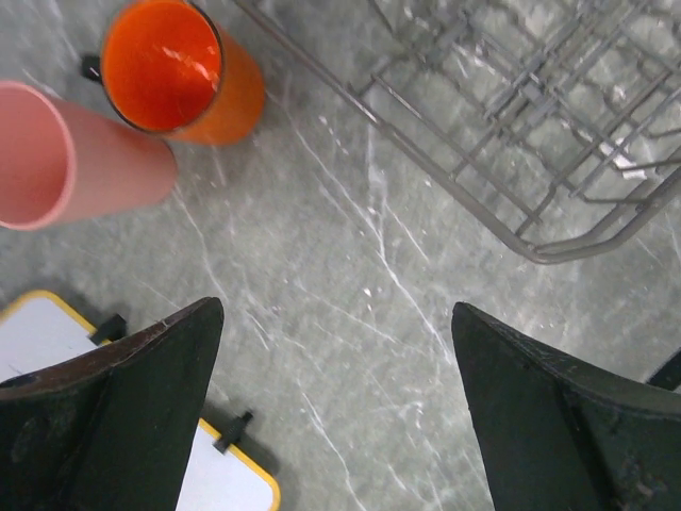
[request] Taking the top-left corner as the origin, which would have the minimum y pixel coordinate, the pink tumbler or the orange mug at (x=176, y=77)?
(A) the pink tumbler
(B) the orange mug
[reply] B
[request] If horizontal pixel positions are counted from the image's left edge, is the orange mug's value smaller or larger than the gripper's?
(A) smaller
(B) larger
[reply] A
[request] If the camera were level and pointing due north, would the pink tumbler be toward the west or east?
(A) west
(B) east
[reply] A
